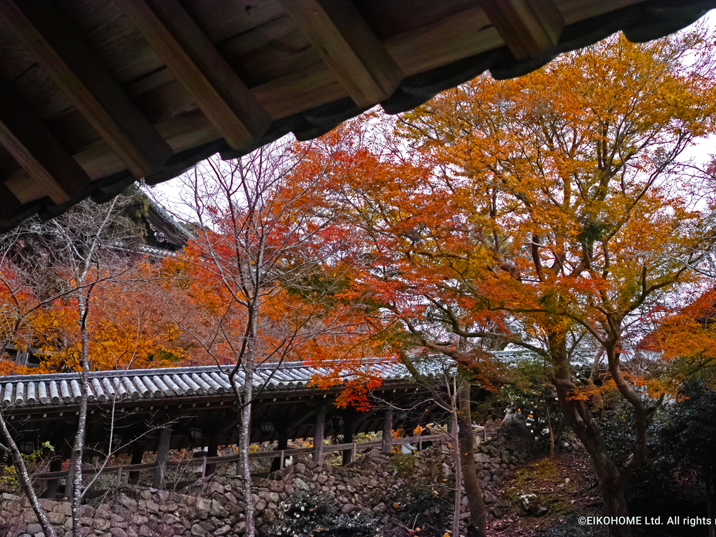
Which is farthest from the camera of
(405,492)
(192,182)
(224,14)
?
(405,492)

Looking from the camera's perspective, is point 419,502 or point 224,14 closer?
point 224,14

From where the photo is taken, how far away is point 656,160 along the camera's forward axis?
853cm

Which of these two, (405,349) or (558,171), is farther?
(405,349)

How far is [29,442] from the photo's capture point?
933 centimetres

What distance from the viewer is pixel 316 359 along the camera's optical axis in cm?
1058

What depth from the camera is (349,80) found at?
3.75 feet

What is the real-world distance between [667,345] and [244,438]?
272 inches

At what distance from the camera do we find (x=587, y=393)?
393 inches

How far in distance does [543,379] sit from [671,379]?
97.7 inches

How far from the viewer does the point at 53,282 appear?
35.7ft

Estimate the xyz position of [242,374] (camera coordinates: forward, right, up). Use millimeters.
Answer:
(11568, -2592, -2395)

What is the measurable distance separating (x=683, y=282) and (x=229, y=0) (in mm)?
8921

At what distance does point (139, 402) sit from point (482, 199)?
726cm

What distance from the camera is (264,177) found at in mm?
6360

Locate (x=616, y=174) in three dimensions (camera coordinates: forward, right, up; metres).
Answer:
(8.91, 4.53, 1.66)

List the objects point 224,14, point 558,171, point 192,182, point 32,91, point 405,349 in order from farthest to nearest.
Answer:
1. point 405,349
2. point 558,171
3. point 192,182
4. point 32,91
5. point 224,14

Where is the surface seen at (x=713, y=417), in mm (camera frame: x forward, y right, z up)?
(10063, 7074, -2967)

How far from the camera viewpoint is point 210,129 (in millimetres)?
1395

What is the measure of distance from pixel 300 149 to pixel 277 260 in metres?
1.91

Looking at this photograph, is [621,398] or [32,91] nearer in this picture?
[32,91]

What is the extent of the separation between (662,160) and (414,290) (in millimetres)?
4657

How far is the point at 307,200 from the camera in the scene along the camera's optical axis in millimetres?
7971
